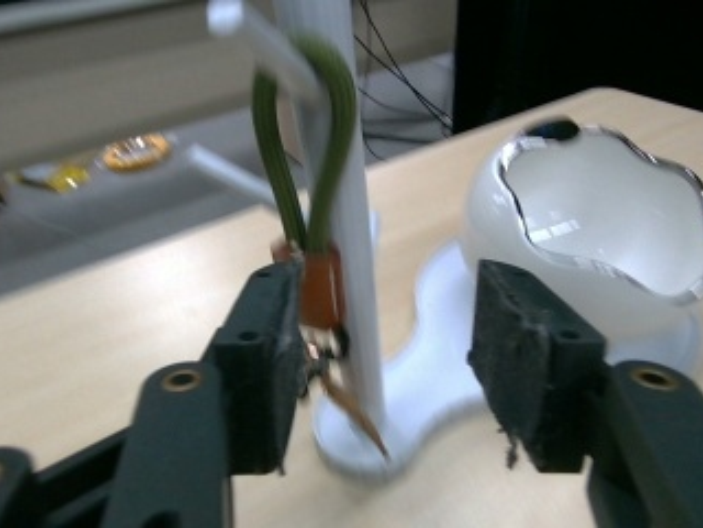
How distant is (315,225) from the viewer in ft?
0.454

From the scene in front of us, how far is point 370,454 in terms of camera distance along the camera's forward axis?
233 millimetres

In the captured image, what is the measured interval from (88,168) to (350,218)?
2.248m

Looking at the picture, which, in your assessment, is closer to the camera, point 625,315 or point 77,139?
point 625,315

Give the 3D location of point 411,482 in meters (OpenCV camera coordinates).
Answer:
(0.030, 0.107, 0.234)

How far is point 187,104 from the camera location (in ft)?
4.584

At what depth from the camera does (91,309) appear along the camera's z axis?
35.5 cm

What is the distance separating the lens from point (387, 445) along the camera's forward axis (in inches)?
9.28

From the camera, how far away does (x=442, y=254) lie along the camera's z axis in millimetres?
352

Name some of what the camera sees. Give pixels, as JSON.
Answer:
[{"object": "green-looped keychain", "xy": [308, 199]}]

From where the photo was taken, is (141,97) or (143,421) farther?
(141,97)

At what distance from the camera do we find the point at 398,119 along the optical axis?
7.031ft

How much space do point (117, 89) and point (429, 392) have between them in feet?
4.416

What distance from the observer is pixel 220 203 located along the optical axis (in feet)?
5.736

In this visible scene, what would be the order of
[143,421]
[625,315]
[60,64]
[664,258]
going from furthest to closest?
[60,64], [664,258], [625,315], [143,421]

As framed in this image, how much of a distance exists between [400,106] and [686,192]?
2.011 metres

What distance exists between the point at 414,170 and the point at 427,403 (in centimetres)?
28.8

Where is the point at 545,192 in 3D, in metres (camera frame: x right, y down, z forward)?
(0.121, -0.045, 0.298)
